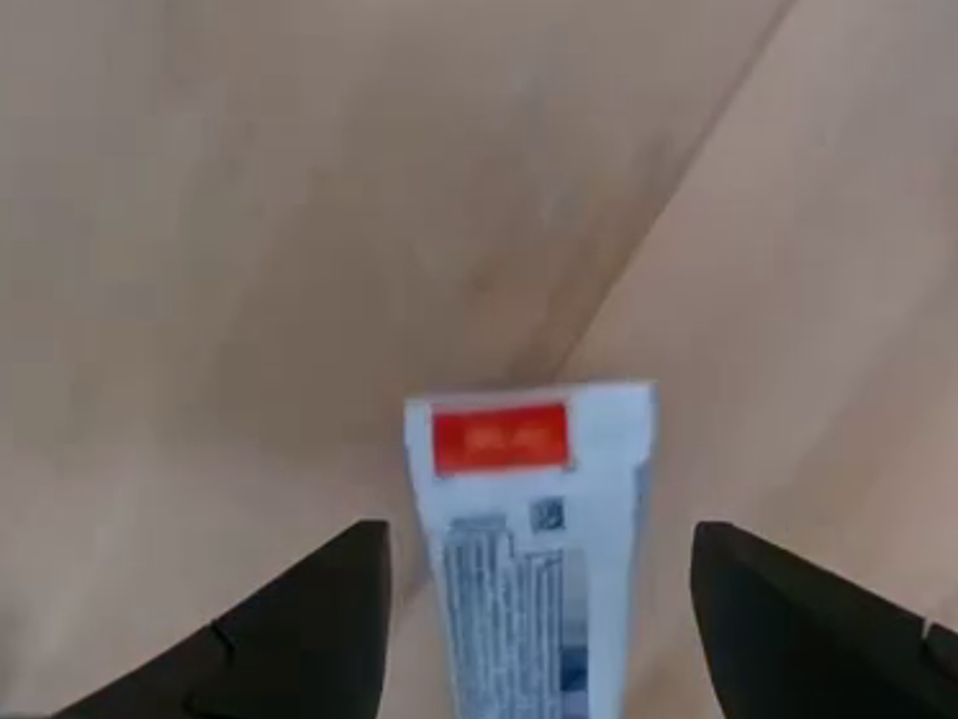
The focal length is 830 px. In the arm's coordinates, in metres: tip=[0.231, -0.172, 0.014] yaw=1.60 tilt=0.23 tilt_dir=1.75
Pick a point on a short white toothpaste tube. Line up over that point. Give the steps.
Short white toothpaste tube: at (520, 622)
Spot straight below the gripper: (494, 485)
Offset right in the image ≈ 0.000 m
Offset up in the image ≈ -0.016 m
Image right, in the arm's axes = (cos(yaw), sin(yaw)) = (cos(1.60), sin(1.60)) = (-0.029, 1.000)
Image up, in the arm's axes = (-sin(yaw), cos(yaw)) = (-1.000, -0.029)
Move = offset right * image right + offset up * image up = 0.000 * (-0.029, 1.000) + (-0.016) * (-1.000, -0.029) = (0.016, 0.000) m
Goal = tip + move = (0.231, -0.172) + (0.016, 0.000) = (0.247, -0.172) m
Length of the move = sqrt(0.016^2 + 0.000^2) = 0.016 m
Lined up before moving (within 0.02 m)? 0.016 < 0.02, so yes
